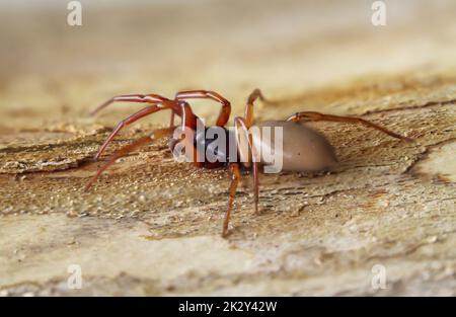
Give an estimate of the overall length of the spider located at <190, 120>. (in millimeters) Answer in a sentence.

In real life, the spider located at <190, 120> is about 25 mm long.

